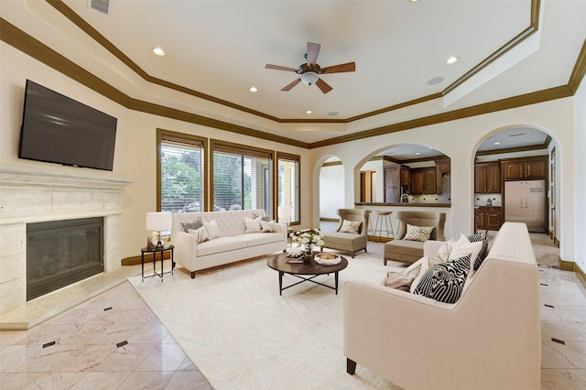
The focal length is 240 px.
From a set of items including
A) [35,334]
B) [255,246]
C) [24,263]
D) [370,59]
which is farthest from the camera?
[255,246]

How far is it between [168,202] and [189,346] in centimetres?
336

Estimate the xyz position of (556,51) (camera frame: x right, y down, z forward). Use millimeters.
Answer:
(3122, -1699, 2865)

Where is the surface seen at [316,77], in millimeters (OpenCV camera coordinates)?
(322, -1625, 3336)

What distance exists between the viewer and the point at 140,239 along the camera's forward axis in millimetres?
4422

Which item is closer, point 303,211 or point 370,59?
point 370,59

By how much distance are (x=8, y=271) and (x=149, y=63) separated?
3130 millimetres

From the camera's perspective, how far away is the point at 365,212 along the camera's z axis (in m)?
5.27

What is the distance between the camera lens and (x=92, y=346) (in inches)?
82.7

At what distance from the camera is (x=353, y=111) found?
223 inches

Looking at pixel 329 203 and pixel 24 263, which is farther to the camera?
pixel 329 203

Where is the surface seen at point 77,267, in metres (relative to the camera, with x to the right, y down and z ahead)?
(-3.04, 1.03, 3.41)

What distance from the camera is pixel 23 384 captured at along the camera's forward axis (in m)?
1.67

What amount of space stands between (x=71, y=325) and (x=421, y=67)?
17.9 feet

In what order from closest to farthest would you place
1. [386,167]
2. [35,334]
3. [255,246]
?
[35,334] → [255,246] → [386,167]

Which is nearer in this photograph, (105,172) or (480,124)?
(105,172)

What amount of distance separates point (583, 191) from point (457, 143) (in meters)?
1.95

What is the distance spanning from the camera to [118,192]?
4.09m

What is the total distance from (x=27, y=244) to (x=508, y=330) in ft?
14.4

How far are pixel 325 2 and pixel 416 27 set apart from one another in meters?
1.16

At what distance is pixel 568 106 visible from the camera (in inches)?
149

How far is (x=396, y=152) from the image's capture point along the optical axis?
8.65 m

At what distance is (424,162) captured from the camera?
973 centimetres
